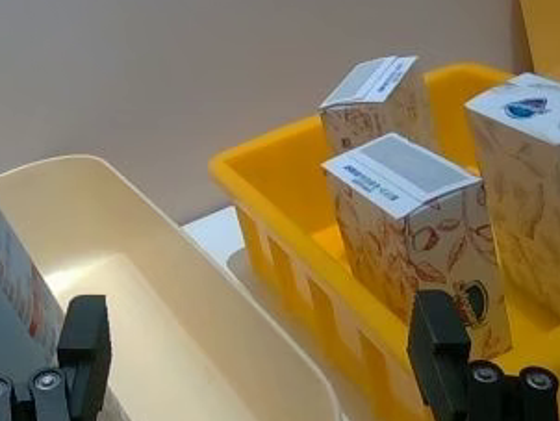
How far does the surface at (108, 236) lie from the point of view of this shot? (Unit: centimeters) Approx. 46.6cm
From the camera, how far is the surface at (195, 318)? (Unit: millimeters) Approx. 355mm
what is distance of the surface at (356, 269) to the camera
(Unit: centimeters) Approx. 32.2cm
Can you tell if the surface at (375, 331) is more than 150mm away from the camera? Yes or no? Yes
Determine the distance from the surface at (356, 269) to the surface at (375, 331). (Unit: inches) Approx. 2.8in
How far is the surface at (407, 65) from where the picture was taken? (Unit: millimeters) Approx. 376mm
